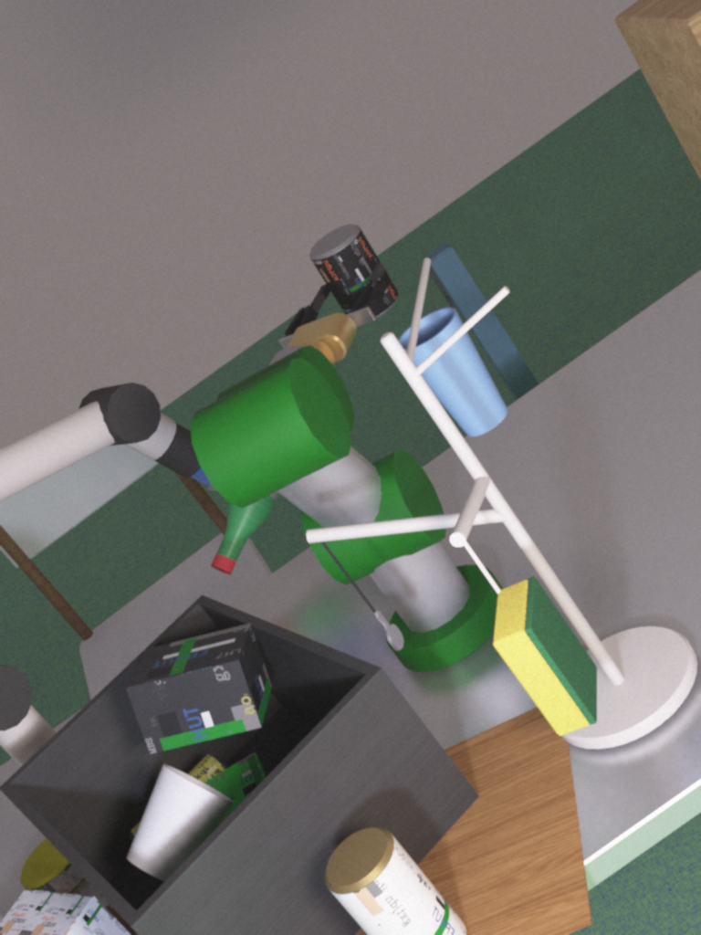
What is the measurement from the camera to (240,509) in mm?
1886

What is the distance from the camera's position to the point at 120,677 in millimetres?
1528

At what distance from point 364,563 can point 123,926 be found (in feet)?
1.49

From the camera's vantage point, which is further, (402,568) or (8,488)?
(8,488)

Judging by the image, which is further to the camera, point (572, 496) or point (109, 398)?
point (109, 398)

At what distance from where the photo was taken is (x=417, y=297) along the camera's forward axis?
124.1cm

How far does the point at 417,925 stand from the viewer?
3.659 feet

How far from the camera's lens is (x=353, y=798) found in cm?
122.8

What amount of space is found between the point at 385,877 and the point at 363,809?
0.14 meters

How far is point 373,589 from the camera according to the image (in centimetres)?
173.9

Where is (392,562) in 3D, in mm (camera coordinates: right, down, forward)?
(44, 99, 1472)

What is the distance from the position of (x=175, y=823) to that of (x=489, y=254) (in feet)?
12.76

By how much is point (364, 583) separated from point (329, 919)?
0.59 meters

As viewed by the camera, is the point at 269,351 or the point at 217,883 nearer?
the point at 217,883

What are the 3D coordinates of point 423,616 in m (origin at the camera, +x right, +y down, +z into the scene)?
(0.078, 0.161, 1.504)

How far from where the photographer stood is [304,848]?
47.57 inches

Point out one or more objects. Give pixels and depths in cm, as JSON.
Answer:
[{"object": "can", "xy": [350, 267], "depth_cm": 175.1}, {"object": "sponge", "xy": [546, 656], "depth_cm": 107.1}]

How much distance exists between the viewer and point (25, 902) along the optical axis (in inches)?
57.15
